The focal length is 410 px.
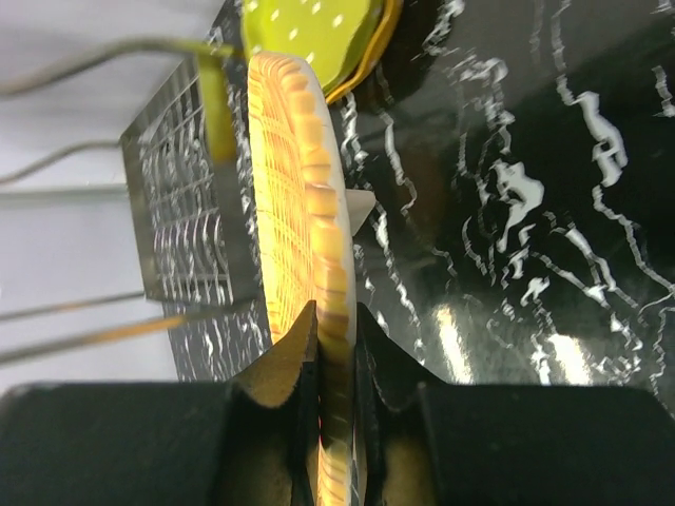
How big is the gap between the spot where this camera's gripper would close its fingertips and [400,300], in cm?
21.0

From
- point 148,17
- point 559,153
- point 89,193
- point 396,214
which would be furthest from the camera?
point 89,193

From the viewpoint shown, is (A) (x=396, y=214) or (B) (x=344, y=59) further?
(A) (x=396, y=214)

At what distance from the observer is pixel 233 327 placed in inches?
24.72

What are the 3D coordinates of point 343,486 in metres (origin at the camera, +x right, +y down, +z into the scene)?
(0.000, 0.066, 0.119)

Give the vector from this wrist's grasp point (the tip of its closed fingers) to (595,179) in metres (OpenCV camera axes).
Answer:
(0.141, -0.062, 0.076)

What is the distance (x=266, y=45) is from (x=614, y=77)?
0.307 meters

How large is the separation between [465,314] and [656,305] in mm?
118

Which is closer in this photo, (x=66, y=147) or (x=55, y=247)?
(x=66, y=147)

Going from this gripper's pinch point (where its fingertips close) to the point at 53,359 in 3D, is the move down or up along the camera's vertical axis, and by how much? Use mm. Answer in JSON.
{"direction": "down", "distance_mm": 192}

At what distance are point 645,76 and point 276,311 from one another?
0.244m

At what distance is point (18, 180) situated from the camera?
821mm

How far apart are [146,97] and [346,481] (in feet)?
2.314

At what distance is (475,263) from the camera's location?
29.1 centimetres

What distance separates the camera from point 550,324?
0.838 feet

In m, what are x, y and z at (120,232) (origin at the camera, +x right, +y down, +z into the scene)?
(-0.523, -0.059, 0.972)

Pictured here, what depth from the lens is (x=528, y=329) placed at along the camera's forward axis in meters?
0.267

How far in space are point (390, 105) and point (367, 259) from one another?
0.436ft

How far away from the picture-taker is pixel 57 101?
1.997 ft

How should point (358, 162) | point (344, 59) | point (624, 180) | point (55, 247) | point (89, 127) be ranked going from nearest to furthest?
point (624, 180) < point (344, 59) < point (358, 162) < point (89, 127) < point (55, 247)

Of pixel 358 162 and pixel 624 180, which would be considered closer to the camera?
pixel 624 180

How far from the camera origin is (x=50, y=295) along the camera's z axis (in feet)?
2.830

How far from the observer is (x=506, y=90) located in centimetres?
25.6

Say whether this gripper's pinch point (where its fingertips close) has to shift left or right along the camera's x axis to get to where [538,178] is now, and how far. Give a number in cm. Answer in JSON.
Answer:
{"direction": "right", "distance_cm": 12.1}

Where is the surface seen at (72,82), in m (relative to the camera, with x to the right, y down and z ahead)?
(-0.380, -0.247, 0.576)

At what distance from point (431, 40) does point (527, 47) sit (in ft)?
0.242

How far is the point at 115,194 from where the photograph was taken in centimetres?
98.2
